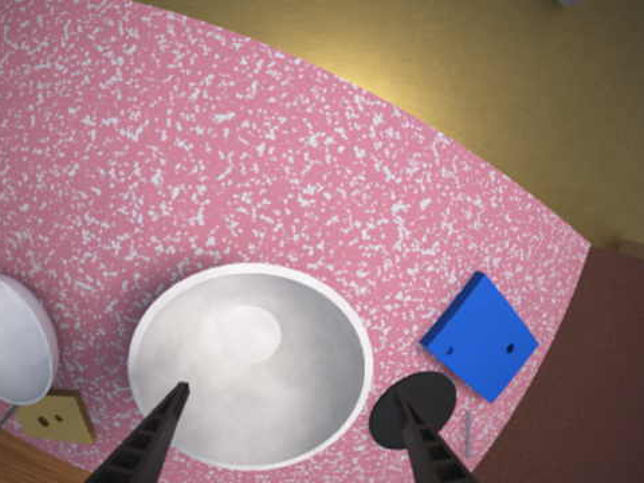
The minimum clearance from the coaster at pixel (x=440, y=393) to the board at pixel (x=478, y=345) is 0.007 m.
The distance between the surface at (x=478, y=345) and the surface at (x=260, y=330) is 0.183 m.
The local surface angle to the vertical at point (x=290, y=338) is 43°.
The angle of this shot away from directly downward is 16°.
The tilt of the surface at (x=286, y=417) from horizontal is 59°.
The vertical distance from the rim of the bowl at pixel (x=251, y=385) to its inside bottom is 0.065 m.
